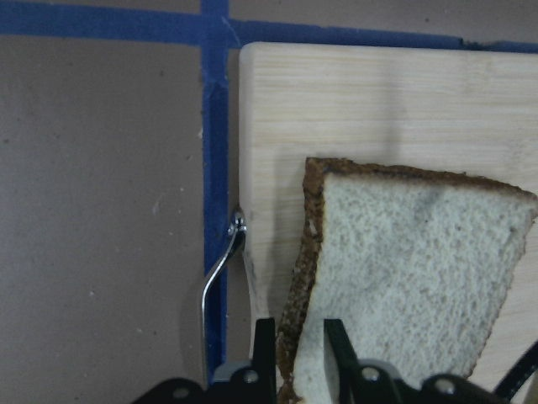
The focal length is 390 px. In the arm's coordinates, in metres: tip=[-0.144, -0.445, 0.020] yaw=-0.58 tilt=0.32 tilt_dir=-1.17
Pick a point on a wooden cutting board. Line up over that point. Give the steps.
Wooden cutting board: at (353, 101)
Going straight down, the gripper lands at: (300, 345)
Gap right in the image: about 0.022 m
Gap up in the image: about 0.097 m
Image right, in the arm's axes = (cos(yaw), sin(yaw)) = (cos(-0.58), sin(-0.58)) = (0.836, -0.548)
Image up, in the arm's axes = (-sin(yaw), cos(yaw)) = (0.548, 0.836)
Move = gap right * image right + gap up * image up = 0.022 * (0.836, -0.548) + 0.097 * (0.548, 0.836) = (0.072, 0.069) m
Goal = tip + move = (-0.144, -0.445) + (0.072, 0.069) = (-0.072, -0.376) m
Distance to move = sqrt(0.072^2 + 0.069^2) = 0.100 m
Already lined up (within 0.02 m)? 0.100 >= 0.02, so no
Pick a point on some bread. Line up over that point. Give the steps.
Bread: at (412, 279)
Going straight down, the gripper lands at: (300, 345)
Gap right in the image: about 0.043 m
Gap up in the image: about 0.028 m
Image right, in the arm's axes = (cos(yaw), sin(yaw)) = (cos(-0.58), sin(-0.58)) = (0.836, -0.548)
Image up, in the arm's axes = (-sin(yaw), cos(yaw)) = (0.548, 0.836)
Move = gap right * image right + gap up * image up = 0.043 * (0.836, -0.548) + 0.028 * (0.548, 0.836) = (0.051, 0.000) m
Goal = tip + move = (-0.144, -0.445) + (0.051, 0.000) = (-0.093, -0.445) m
Distance to move = sqrt(0.051^2 + 0.000^2) = 0.051 m
Already lined up (within 0.02 m)? 0.051 >= 0.02, so no
